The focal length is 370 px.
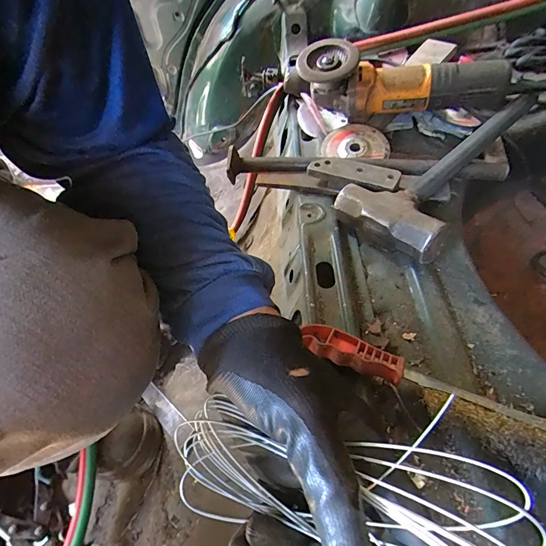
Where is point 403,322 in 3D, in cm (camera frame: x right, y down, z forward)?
(13.1, 4.9, 36.7)

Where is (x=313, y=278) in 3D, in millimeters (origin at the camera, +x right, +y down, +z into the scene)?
(44, 6, 402)

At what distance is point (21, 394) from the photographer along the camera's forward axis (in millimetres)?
160

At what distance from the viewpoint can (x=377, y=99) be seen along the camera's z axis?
21.04 inches

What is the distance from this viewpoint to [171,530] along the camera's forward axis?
1.524ft

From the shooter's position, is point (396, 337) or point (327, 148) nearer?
point (396, 337)

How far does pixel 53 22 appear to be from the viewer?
217 mm

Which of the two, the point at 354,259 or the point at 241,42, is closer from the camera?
the point at 354,259

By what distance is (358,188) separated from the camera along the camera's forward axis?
44.3cm

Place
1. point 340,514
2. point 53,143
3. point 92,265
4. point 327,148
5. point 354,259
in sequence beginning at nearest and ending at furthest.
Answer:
point 340,514
point 92,265
point 53,143
point 354,259
point 327,148

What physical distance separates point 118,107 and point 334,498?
287mm

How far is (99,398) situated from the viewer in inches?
7.35

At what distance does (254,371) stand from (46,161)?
25.9 cm

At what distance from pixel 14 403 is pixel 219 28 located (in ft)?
3.043

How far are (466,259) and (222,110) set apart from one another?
72.7cm

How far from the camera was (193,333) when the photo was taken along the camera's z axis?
0.838 feet

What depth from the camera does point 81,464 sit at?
47.8cm

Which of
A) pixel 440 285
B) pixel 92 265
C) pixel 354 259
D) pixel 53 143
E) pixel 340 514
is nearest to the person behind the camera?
pixel 340 514

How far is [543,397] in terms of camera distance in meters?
0.311

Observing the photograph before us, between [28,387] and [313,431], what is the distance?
0.428 ft

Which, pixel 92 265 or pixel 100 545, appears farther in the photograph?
pixel 100 545

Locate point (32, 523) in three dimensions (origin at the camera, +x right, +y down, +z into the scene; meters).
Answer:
(-0.307, 0.320, 0.469)

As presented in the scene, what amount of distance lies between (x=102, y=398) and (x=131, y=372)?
0.75 inches
